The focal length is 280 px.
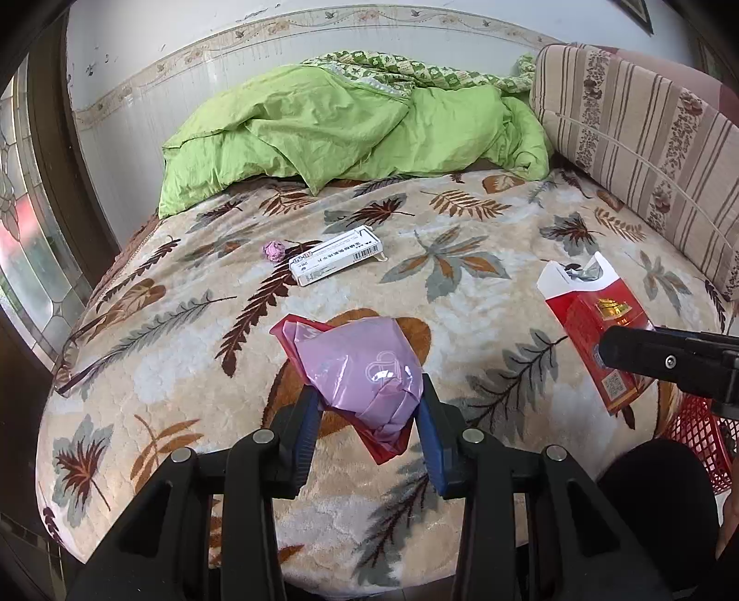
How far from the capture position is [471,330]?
0.826 feet

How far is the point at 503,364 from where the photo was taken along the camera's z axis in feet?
0.711

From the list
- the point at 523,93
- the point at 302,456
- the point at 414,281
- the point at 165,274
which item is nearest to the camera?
the point at 302,456

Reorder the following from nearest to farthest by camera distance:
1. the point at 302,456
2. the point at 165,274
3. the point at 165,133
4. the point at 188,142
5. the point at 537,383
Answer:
the point at 302,456, the point at 537,383, the point at 165,274, the point at 188,142, the point at 165,133

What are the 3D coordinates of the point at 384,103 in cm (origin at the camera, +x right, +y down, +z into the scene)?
(3.8, -49.8, 56.1)

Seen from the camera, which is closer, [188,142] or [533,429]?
[533,429]

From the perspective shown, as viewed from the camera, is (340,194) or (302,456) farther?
(340,194)

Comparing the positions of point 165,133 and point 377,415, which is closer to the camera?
point 377,415

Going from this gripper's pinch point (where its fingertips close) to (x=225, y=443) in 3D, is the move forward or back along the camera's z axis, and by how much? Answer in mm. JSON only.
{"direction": "forward", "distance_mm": 51}

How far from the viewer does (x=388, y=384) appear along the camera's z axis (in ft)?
0.322

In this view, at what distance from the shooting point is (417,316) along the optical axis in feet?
0.899

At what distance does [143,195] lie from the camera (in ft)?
2.498

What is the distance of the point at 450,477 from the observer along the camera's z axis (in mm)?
65

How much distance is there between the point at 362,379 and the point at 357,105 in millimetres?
671

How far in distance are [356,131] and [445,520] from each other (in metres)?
0.669

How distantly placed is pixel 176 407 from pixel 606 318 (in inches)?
12.62

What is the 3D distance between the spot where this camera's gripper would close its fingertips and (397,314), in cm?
15.6

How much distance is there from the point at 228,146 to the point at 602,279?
0.700 metres

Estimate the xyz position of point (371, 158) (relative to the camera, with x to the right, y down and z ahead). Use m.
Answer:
(0.007, -0.348, 0.598)

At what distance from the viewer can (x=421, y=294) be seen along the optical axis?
11.84 inches

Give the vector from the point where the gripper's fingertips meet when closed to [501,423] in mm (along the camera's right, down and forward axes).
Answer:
(98, 50, 49)

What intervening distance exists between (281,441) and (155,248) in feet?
2.051

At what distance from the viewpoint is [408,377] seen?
0.333 feet

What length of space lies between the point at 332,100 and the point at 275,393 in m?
0.629

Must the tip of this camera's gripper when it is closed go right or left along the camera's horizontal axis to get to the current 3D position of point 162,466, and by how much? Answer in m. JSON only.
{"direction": "left", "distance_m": 0.058}

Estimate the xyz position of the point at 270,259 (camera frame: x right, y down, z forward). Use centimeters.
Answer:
(-13.5, -6.8, 37.2)

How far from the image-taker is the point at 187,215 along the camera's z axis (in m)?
0.574
